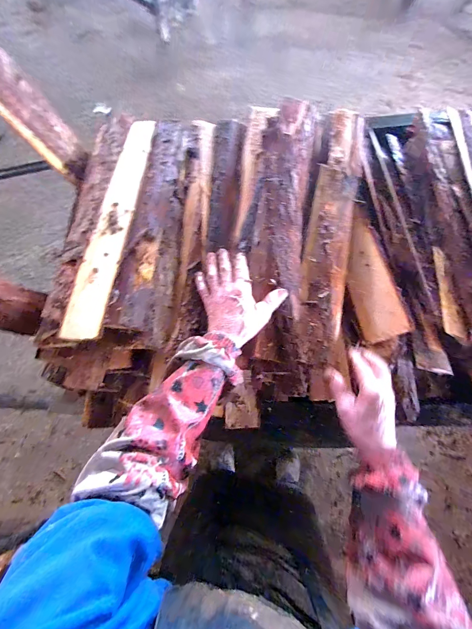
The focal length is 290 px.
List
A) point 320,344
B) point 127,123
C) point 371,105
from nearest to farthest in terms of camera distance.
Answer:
point 320,344
point 127,123
point 371,105

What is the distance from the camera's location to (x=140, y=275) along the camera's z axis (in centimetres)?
49.3

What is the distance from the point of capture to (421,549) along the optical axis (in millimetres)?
317

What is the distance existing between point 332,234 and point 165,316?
0.317 m

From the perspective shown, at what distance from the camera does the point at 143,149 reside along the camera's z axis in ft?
1.968

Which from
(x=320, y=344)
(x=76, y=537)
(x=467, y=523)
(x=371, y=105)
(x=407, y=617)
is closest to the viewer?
(x=76, y=537)

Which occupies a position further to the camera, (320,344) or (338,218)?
(338,218)

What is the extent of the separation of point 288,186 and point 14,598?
575mm

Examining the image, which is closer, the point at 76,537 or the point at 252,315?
the point at 76,537

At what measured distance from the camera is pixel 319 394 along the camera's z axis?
0.500 m

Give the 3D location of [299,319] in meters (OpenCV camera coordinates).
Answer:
(0.103, 0.007, 0.471)

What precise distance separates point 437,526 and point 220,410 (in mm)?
1530

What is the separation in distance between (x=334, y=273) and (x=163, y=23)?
2.468m

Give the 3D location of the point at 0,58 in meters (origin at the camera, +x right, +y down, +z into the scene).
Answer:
(-0.362, -0.394, 0.448)

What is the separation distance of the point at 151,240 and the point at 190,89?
2.125 m

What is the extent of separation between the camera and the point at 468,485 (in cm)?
127.6

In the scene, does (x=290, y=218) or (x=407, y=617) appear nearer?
(x=407, y=617)

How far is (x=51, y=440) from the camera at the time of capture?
1308 mm

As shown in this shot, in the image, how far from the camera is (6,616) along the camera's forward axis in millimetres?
197

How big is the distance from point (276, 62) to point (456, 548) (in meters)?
3.018

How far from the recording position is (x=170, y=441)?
33.3 centimetres

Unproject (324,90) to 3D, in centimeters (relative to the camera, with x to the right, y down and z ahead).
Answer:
(56.7, -144.2, 187.6)

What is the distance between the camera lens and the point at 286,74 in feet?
6.545
